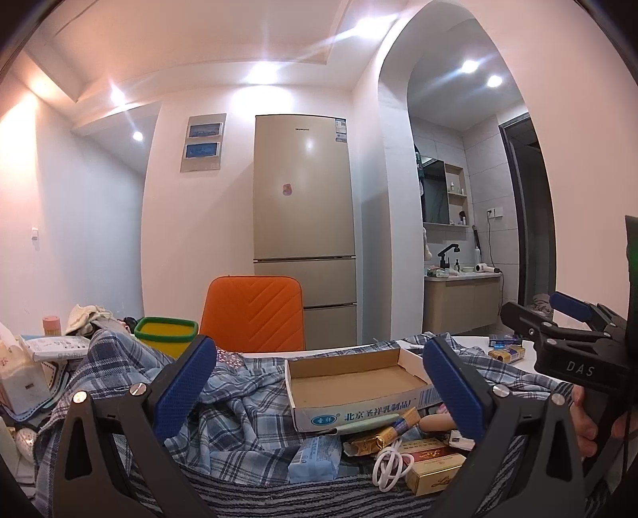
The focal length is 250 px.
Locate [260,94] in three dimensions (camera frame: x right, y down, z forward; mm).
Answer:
(-476, -1429, 1632)

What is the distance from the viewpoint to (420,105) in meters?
1.747

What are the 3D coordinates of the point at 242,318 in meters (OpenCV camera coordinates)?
(-0.248, 0.171, 0.766)

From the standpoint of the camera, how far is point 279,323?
2.442 feet

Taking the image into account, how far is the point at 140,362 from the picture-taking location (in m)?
0.188

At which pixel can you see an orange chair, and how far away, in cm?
[251, 315], 76.5 cm

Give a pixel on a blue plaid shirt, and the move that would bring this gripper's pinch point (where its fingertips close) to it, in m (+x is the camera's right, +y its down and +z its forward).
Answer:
[247,407], offset (-0.103, 0.172, 0.176)

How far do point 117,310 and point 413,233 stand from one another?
11.345 feet

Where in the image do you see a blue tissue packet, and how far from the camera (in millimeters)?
(315, 458), 174 millimeters

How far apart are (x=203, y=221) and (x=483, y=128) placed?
103.92 inches

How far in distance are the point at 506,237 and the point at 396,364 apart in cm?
193.9

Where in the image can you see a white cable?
(389, 466)

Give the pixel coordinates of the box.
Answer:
(359, 414)

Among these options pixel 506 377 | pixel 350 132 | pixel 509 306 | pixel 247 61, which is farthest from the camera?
pixel 350 132

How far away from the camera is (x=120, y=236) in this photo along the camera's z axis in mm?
2513

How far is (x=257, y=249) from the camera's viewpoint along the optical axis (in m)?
1.172

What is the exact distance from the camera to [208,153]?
5.161 feet

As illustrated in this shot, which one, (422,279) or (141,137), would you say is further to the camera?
(141,137)

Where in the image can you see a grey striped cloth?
(279,490)

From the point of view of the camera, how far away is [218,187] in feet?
5.256

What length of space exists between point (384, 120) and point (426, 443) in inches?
66.57

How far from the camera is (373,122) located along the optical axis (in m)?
1.483

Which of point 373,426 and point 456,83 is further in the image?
point 456,83
